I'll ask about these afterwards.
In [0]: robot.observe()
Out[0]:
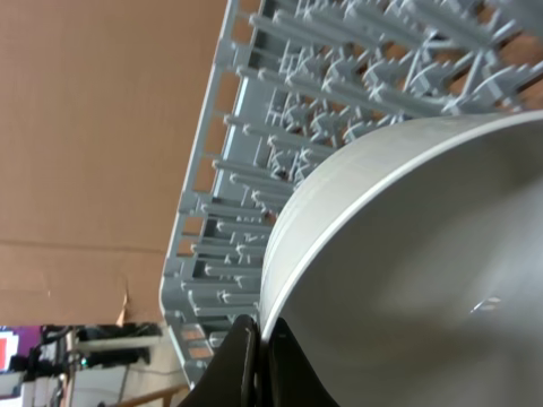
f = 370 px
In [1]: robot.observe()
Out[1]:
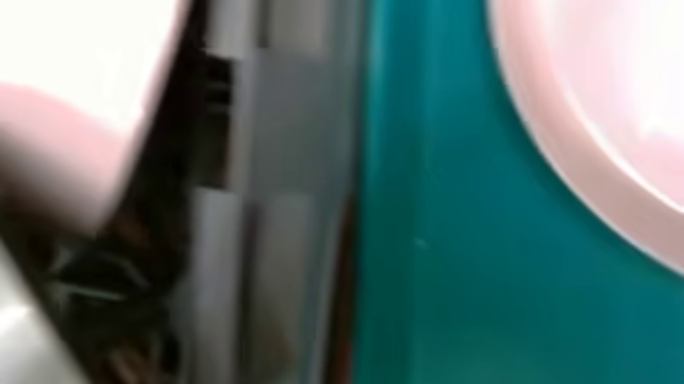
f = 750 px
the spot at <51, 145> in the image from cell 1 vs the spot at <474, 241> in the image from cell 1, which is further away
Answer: spot at <474, 241> in the image from cell 1
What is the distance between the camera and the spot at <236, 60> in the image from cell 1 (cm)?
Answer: 15.9
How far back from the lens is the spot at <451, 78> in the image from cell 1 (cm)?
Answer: 24.6
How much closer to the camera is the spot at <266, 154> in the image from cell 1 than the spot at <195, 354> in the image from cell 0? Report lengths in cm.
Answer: 24.2
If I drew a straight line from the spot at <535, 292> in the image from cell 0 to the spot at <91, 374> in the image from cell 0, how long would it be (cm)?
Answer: 329.8
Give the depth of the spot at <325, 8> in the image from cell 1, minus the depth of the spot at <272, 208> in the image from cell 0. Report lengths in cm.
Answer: -22.4
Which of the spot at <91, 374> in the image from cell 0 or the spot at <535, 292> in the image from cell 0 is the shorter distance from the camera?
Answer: spot at <535, 292> in the image from cell 0
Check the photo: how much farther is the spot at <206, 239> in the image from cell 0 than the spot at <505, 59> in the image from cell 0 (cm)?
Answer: 25.9
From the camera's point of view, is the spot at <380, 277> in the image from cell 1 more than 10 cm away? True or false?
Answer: True.
